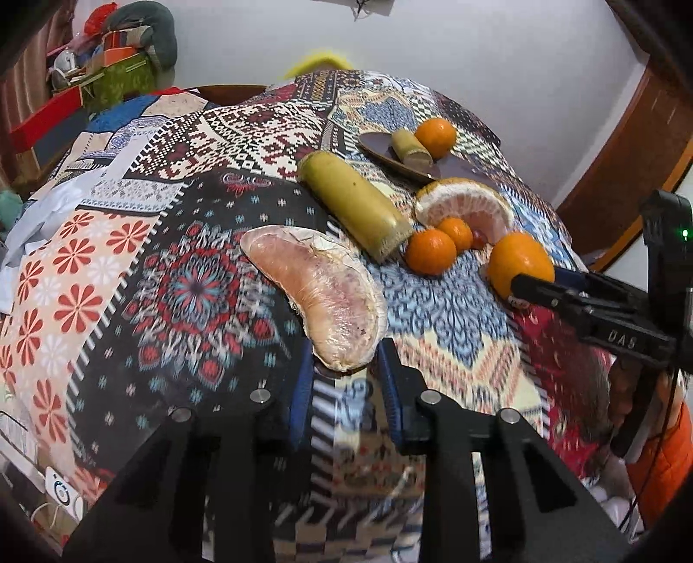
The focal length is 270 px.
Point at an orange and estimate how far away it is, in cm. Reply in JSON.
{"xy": [432, 253], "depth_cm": 17.4}
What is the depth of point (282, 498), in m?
0.09
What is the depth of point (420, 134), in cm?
32.7
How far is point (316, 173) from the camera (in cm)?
19.9
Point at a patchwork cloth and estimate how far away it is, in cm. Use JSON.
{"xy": [143, 311], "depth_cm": 12.0}
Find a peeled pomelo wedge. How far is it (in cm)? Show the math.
Location: (340, 303)
Edges: (292, 307), (359, 261)
Size in pixels = √((359 − 292)² + (307 − 261)²) = 81 px
Real size ≈ 4.3 cm
Distance from the camera = focal length × real size / size in pixels = 270 × 4.3 / 81 = 14.3 cm
